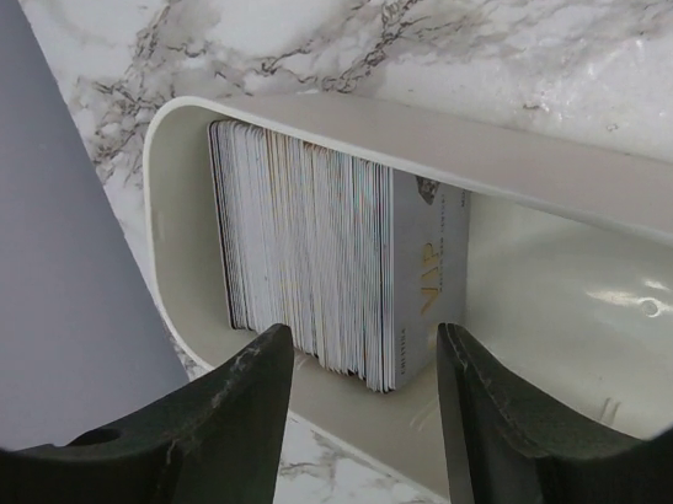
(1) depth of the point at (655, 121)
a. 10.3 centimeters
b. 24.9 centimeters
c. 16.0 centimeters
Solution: c.
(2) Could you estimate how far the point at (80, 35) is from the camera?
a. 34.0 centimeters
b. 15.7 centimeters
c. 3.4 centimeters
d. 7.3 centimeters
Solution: a.
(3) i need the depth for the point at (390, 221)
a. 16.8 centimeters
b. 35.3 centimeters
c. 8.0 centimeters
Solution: a.
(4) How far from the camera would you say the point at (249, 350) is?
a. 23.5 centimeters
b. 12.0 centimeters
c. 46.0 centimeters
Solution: b.
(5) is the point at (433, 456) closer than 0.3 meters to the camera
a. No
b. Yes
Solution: b.
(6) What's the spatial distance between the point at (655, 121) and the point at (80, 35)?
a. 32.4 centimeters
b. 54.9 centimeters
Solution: a.
